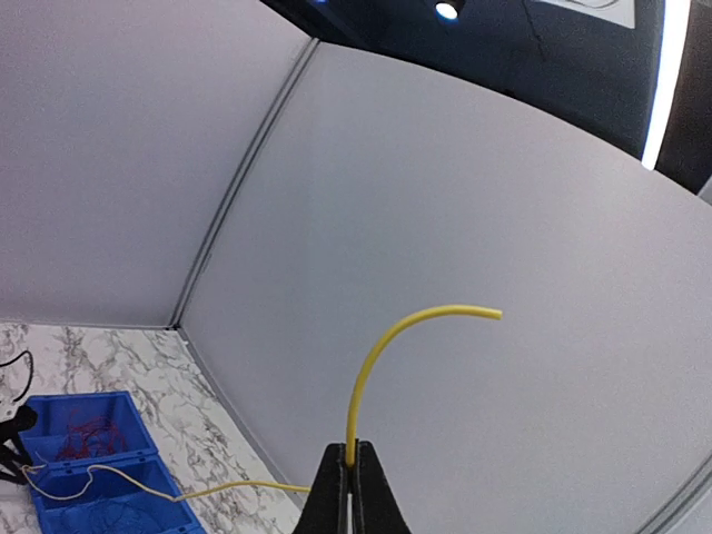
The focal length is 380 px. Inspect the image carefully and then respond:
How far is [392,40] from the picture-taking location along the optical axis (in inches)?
152.18

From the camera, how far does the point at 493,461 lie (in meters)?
0.55

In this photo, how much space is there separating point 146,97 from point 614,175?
0.94 meters

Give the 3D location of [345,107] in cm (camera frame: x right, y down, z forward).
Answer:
(-0.3, -36.3, 84.5)

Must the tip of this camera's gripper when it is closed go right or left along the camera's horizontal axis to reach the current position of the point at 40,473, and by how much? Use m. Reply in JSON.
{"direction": "left", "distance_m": 0.463}

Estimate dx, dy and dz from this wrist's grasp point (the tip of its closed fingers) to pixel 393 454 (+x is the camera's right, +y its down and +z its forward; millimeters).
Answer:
(87, 308, 567)

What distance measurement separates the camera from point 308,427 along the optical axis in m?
0.79

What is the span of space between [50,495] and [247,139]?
37.06 inches

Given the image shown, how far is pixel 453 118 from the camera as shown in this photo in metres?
0.68

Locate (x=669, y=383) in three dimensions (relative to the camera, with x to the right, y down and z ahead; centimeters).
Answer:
(47.6, 17.6, 40.8)

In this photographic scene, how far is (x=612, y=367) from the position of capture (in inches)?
18.38

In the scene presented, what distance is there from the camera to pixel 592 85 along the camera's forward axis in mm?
2572

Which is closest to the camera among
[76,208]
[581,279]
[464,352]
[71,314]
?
[581,279]

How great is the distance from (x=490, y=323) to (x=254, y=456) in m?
0.62

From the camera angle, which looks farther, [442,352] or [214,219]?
[214,219]

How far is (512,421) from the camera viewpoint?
548mm

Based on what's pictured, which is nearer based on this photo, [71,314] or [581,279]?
[581,279]

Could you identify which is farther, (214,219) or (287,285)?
(214,219)

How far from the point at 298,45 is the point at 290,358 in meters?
0.81

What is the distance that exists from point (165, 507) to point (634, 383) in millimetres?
784

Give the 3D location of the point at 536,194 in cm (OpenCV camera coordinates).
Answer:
(31.2, -11.4, 57.2)

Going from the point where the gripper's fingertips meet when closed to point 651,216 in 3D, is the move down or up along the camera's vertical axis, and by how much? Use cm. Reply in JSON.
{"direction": "up", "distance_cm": 12.4}

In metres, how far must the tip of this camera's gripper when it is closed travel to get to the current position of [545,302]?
0.55

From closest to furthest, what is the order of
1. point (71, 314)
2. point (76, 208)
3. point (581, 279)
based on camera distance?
point (581, 279) → point (76, 208) → point (71, 314)

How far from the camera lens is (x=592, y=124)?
102.86 inches

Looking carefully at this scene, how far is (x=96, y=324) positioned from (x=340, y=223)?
0.76 meters

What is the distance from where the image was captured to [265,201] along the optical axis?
3.149ft
